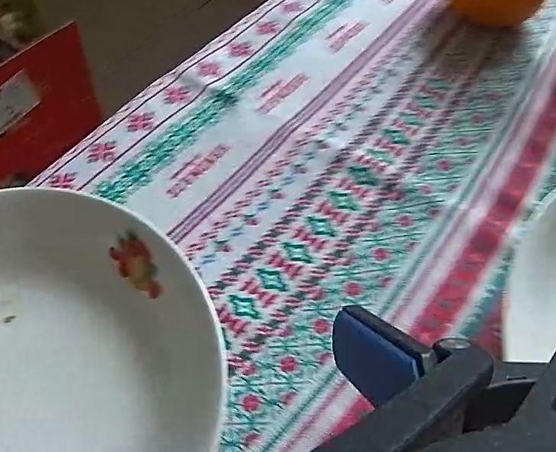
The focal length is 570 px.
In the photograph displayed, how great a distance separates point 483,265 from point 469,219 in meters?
0.026

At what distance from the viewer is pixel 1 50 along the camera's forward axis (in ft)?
2.717

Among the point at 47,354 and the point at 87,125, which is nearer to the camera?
the point at 47,354

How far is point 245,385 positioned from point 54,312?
8.8 cm

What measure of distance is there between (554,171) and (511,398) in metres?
0.229

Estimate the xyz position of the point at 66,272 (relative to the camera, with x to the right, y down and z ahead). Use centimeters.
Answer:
(-9.2, 2.1, 23.8)

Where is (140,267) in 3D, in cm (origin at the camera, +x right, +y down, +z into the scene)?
(-5.5, 1.7, 22.7)

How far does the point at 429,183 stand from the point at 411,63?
0.094 metres

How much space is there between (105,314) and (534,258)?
0.180 m

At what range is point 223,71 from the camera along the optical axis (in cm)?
33.3

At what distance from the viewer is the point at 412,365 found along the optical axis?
105 mm

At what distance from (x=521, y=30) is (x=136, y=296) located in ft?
1.016

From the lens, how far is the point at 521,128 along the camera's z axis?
0.990 feet

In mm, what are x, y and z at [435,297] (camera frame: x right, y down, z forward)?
(69, 31, 241)

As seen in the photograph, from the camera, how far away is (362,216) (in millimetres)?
269

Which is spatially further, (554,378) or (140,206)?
(140,206)

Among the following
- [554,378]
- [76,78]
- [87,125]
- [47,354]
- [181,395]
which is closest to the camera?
[554,378]

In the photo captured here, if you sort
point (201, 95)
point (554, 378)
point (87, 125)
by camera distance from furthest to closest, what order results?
point (87, 125)
point (201, 95)
point (554, 378)

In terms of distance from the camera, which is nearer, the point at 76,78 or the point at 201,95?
the point at 201,95

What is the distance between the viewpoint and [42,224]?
0.238 meters

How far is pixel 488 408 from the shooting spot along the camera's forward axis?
0.090 metres

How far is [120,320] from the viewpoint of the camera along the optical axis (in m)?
0.228

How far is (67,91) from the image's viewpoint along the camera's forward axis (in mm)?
800
